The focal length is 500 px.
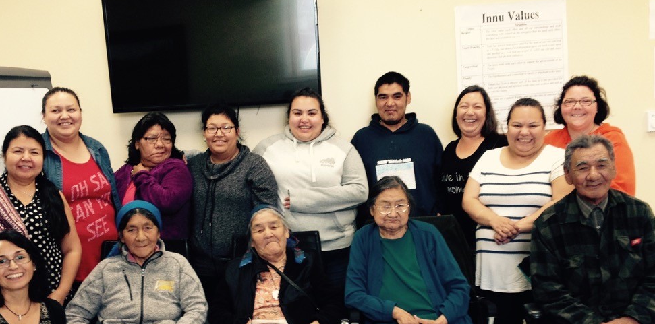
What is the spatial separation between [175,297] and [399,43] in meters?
2.09

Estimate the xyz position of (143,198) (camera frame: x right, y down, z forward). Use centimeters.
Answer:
(-96, 19, 255)

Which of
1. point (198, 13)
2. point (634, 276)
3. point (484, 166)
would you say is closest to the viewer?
point (634, 276)

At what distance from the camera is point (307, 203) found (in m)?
2.71

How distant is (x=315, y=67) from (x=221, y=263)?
1373 mm

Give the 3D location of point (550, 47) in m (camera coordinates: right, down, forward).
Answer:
(1.44, -0.75, 3.37)

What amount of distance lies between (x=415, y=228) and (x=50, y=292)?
174cm

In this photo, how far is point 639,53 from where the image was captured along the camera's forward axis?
3.42 metres

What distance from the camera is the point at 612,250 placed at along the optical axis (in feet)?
7.24

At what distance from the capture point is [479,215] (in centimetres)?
253

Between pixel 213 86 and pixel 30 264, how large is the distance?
1.56 meters

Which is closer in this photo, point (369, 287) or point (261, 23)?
point (369, 287)

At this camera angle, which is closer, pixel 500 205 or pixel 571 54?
pixel 500 205

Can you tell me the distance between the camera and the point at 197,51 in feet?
10.2

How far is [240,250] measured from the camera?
255 cm

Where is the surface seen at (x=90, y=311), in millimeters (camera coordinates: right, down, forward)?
(-1093, 690, 2237)

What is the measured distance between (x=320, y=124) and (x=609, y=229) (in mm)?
1469

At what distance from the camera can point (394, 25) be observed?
3.29 meters

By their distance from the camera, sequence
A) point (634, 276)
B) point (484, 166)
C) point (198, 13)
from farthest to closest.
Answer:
point (198, 13)
point (484, 166)
point (634, 276)

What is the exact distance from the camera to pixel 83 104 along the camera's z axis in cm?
315

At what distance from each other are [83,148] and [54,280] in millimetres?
708

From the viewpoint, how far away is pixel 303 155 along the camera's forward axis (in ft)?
9.26

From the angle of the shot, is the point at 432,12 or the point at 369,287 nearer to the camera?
the point at 369,287
